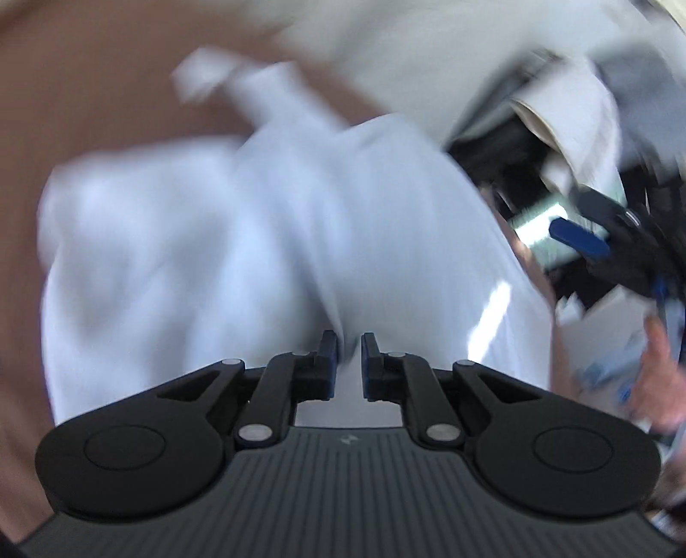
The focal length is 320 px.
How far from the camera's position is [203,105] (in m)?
0.20

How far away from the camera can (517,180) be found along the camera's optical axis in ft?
3.31

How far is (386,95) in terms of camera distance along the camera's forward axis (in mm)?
613

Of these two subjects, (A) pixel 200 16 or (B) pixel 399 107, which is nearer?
(A) pixel 200 16

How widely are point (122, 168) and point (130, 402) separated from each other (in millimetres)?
137

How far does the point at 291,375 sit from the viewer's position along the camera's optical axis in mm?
89

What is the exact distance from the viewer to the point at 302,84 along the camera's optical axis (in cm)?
30.9

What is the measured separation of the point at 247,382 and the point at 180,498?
0.150 feet

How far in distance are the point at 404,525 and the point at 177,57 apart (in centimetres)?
30.7

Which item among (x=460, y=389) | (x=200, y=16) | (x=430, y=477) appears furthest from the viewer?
(x=200, y=16)

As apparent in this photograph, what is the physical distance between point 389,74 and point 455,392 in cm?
66.7

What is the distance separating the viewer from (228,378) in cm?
8.1

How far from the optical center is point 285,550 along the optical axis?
0.113ft

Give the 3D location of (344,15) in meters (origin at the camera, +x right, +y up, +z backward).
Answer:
(-0.002, 0.459, -0.435)

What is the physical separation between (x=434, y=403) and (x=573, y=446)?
0.121 feet

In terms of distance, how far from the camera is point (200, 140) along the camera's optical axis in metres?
0.18

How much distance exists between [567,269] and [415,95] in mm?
1519

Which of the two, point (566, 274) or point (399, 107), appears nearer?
point (399, 107)

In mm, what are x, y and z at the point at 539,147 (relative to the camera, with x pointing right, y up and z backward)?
(597, 394, -815)

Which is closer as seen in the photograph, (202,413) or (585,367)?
(202,413)

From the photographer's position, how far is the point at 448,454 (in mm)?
55

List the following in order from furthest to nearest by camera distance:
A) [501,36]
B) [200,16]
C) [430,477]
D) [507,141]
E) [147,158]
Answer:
[507,141]
[501,36]
[200,16]
[147,158]
[430,477]

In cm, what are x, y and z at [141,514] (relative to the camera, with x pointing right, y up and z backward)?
(-3.5, -4.1, -3.5)
